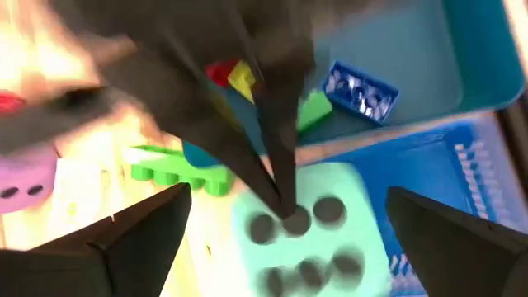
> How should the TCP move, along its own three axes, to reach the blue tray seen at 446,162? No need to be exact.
Right by 15 cm, down by 4 cm, forward by 12 cm.
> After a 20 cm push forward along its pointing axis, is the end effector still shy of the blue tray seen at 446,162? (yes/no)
No.
